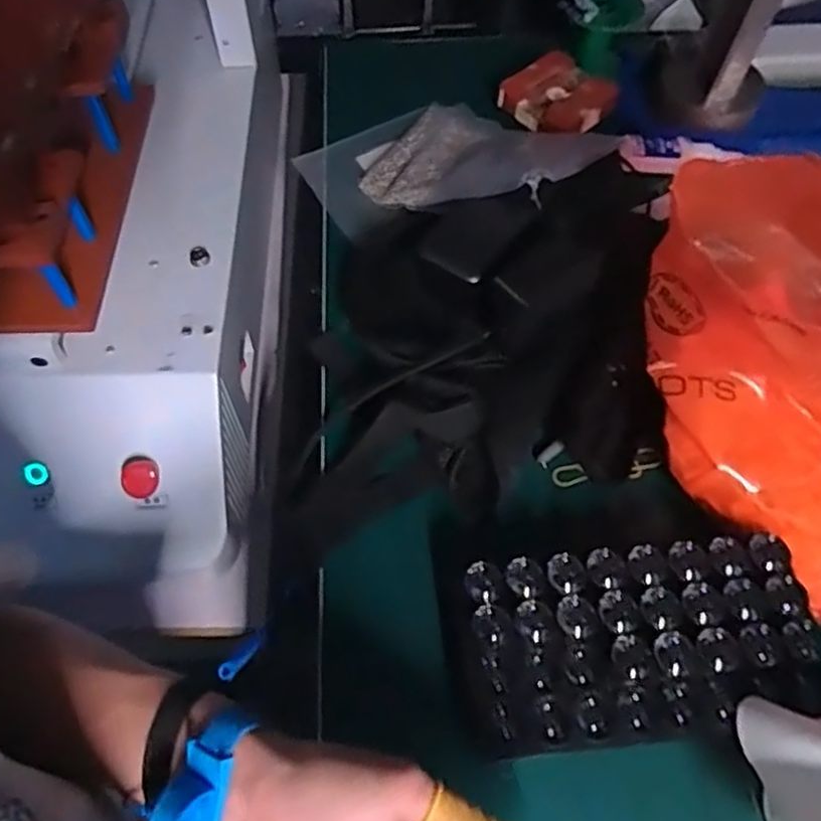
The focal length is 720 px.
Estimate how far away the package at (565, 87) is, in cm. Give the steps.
Endpoints: (497, 92), (619, 91)
True size ≈ 11.3 cm
Size in pixels = √((619 - 497)² + (92 - 91)²) = 122 px
Depth = focal length · true size / size in pixels = 720 · 11.3 / 122 = 66.7 cm
